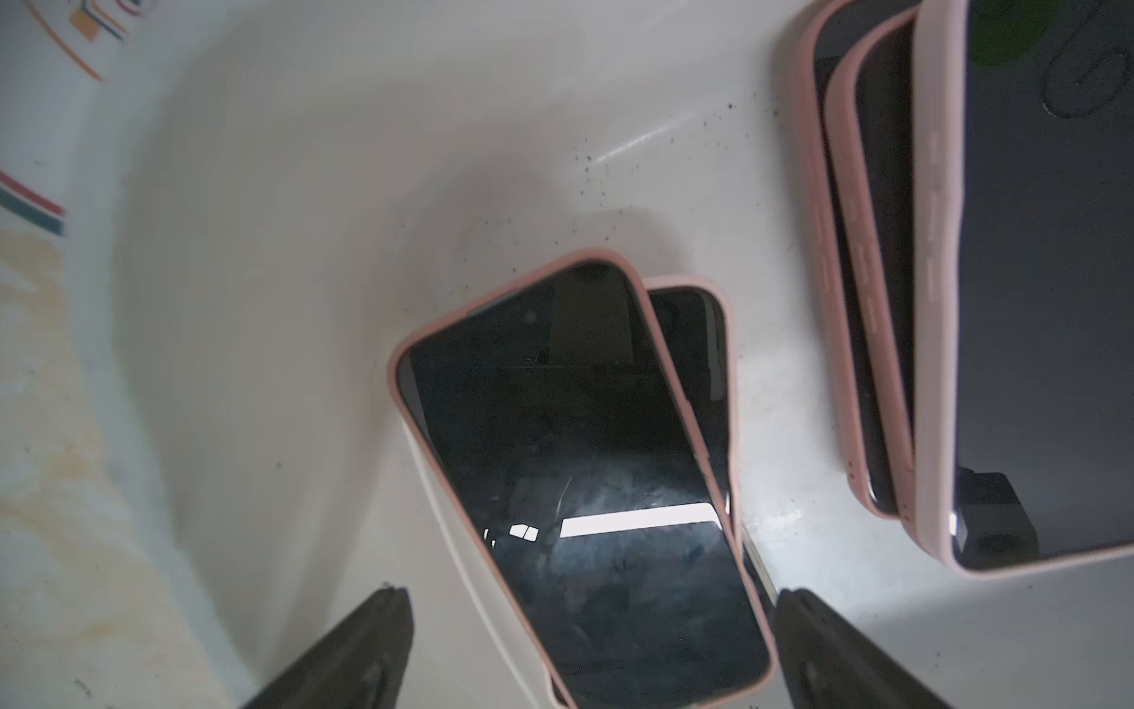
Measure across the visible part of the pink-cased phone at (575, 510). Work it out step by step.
True size ≈ 7.1 cm
Opposite edges: (483, 554), (700, 453)
Size in the image = √((700 - 483)² + (554 - 453)²) = 239 px
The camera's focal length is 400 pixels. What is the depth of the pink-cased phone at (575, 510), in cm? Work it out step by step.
Depth = focal length · true size / size in the image = 400 · 7.1 / 239 = 11.9 cm
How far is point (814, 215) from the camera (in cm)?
11.4
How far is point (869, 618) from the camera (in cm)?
16.5
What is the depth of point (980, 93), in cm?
8.2
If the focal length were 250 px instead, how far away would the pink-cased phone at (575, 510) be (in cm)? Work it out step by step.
Depth = focal length · true size / size in the image = 250 · 7.1 / 239 = 7.4 cm
